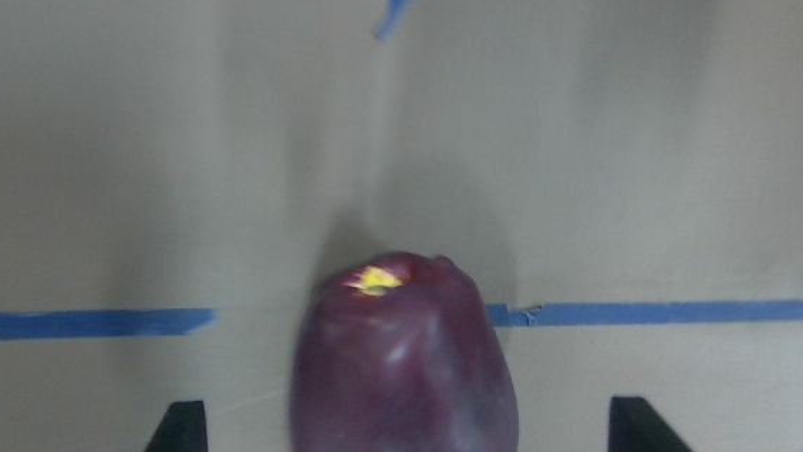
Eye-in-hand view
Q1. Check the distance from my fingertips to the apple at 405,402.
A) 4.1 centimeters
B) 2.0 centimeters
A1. B

